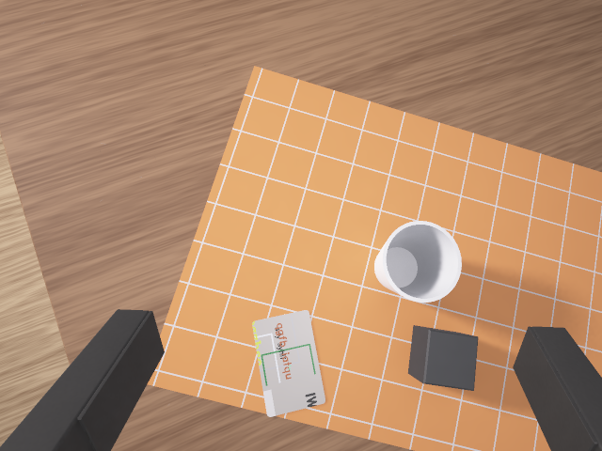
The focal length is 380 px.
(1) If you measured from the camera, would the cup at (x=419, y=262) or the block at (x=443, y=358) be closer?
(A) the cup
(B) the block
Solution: (B) the block
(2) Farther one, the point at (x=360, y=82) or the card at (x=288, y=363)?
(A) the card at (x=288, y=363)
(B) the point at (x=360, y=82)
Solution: (B) the point at (x=360, y=82)
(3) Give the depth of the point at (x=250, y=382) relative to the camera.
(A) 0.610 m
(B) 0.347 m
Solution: (B) 0.347 m
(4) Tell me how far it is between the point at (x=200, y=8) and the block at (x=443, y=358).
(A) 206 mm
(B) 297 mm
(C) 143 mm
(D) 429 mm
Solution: (D) 429 mm
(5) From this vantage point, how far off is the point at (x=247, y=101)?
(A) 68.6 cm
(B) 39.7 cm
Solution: (B) 39.7 cm
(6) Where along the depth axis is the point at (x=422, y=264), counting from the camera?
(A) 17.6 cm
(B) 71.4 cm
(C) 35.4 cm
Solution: (C) 35.4 cm
